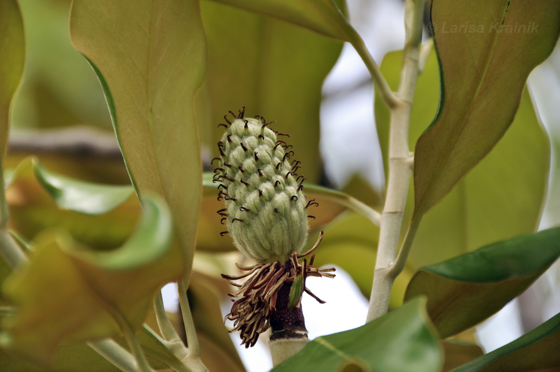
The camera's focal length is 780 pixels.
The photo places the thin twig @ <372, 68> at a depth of 34.2 cm.
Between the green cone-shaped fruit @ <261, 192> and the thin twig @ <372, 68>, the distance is 8.1 cm.
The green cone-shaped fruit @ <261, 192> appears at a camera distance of 30.5 cm.
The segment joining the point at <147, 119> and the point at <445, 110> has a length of 11.8 cm.
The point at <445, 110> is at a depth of 29.9 cm.
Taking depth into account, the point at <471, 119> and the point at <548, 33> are 4.4 cm apart.
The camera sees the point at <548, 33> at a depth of 30.4 cm.
